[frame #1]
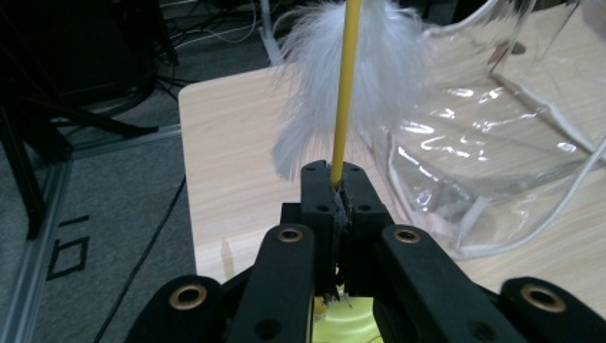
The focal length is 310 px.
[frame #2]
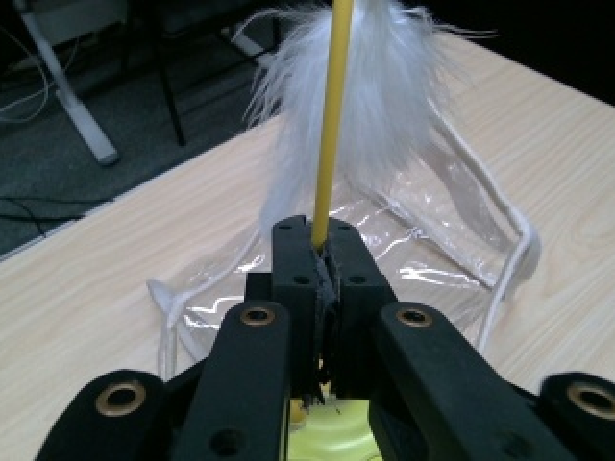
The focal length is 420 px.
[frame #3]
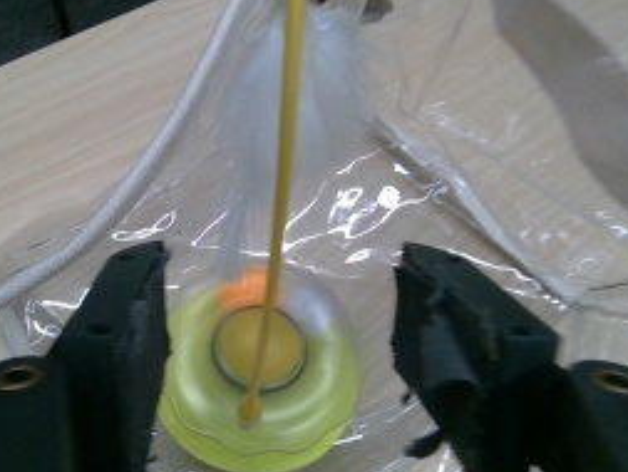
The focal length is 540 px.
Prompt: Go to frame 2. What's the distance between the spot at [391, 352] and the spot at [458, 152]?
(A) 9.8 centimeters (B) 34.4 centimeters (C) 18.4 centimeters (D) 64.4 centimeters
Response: C

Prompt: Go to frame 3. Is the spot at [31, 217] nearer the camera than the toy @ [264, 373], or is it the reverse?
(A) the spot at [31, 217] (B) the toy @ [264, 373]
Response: B

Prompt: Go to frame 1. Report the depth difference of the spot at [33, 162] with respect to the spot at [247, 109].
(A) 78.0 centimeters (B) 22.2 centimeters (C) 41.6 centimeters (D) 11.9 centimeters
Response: A

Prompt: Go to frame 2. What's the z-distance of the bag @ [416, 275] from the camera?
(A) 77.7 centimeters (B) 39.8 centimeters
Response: B

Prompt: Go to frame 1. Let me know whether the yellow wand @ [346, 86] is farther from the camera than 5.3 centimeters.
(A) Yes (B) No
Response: A

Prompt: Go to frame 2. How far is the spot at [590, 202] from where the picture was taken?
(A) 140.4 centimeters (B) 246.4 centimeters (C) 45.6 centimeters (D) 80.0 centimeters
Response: C

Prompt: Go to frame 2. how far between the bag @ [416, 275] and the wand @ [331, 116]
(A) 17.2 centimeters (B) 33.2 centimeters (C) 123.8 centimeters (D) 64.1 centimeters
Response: B

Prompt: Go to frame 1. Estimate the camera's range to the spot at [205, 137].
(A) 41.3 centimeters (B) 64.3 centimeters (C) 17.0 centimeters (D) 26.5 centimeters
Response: A

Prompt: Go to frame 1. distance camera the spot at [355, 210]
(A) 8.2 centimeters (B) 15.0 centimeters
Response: A

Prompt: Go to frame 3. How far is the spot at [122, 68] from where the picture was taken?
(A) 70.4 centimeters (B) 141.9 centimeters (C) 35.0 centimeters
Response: C

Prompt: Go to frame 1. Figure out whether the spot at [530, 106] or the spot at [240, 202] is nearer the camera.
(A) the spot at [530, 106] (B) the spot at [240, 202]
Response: B

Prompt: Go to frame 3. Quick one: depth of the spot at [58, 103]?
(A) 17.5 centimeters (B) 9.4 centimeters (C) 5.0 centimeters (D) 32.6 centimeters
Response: D

